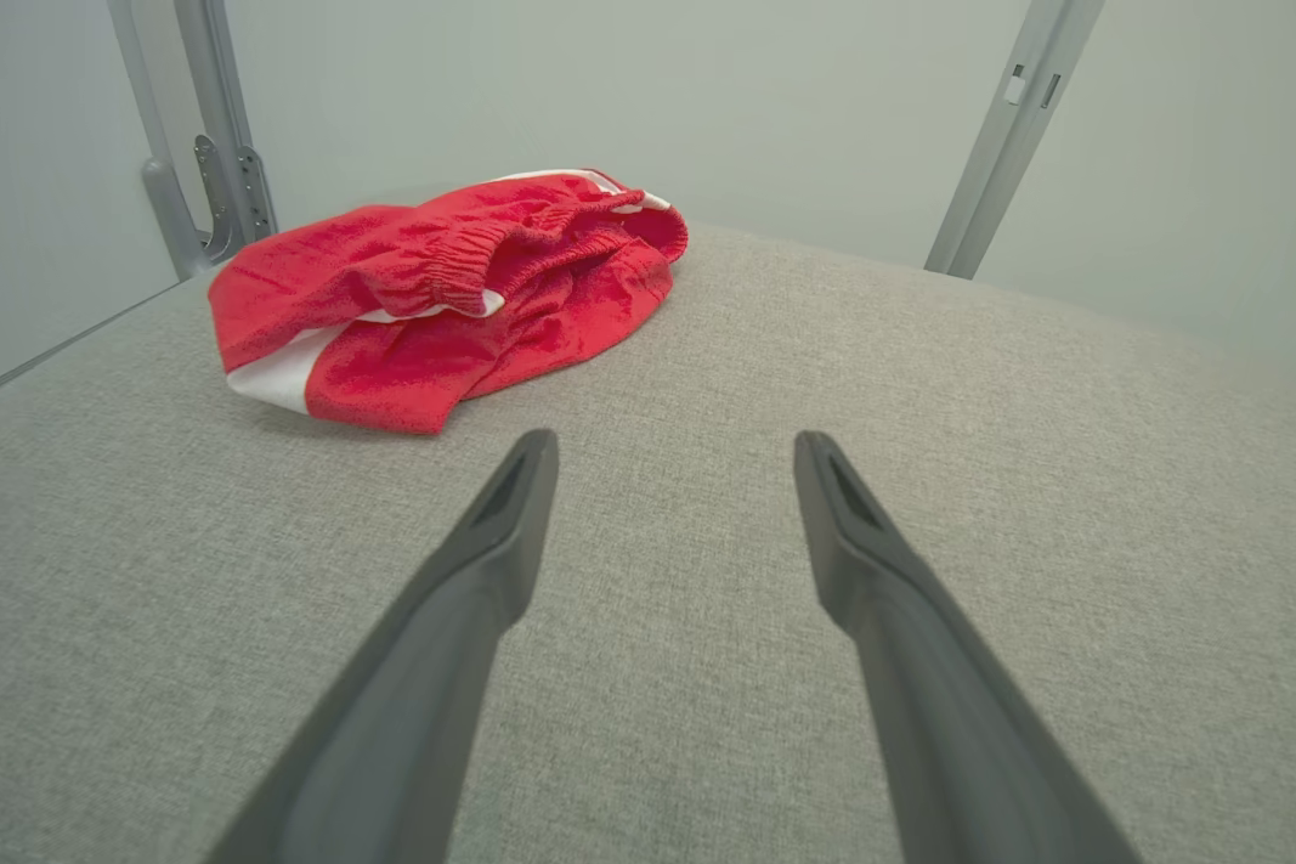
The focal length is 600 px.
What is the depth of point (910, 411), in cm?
27.9
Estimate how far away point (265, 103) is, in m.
0.738
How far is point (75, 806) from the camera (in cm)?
13.5
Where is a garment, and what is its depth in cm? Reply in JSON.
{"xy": [399, 308], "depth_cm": 20.9}
